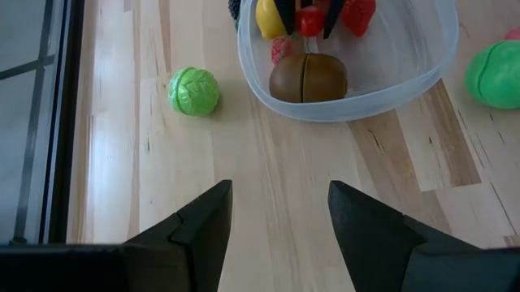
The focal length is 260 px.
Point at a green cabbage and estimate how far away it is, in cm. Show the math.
Pixel: (193, 92)
Endpoints: (168, 87), (219, 95)
Apparent span = √((219 - 168)² + (95 - 87)²) = 52 px
True span ≈ 5.1 cm
Distance = focal length · true span / apparent span = 260 · 5.1 / 52 = 25.5 cm
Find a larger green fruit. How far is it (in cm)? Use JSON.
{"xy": [493, 75], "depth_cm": 18.6}
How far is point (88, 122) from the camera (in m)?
0.324
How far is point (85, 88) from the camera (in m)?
0.342
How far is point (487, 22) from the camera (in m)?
0.230
